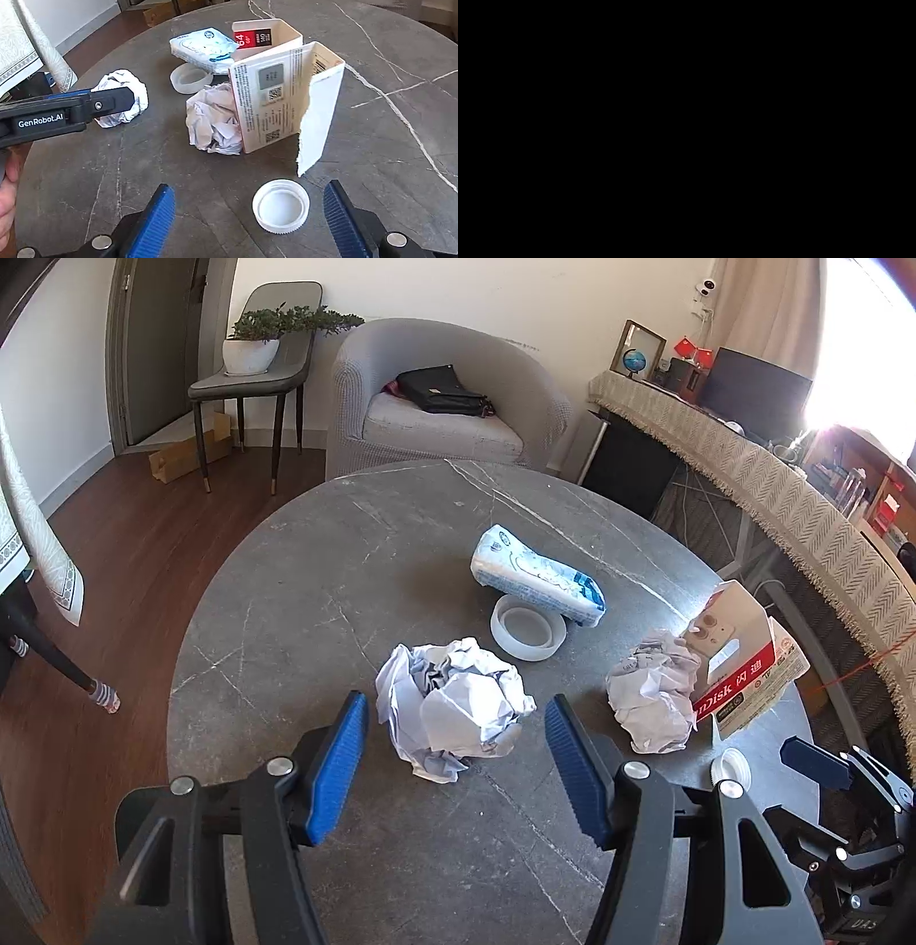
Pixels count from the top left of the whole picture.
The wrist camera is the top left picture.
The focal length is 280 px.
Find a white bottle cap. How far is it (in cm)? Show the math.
Pixel: (281, 206)
Endpoints: (254, 214), (309, 198)
Span in the image = √((309 - 254)² + (214 - 198)²) = 57 px
Actual span ≈ 3.2 cm
Distance from the camera = focal length × actual span / span in the image = 280 × 3.2 / 57 = 15.7 cm
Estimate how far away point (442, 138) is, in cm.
16.8
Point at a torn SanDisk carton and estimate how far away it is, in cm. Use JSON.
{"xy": [276, 96], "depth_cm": 16.2}
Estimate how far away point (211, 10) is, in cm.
39.8
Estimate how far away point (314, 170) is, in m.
0.170
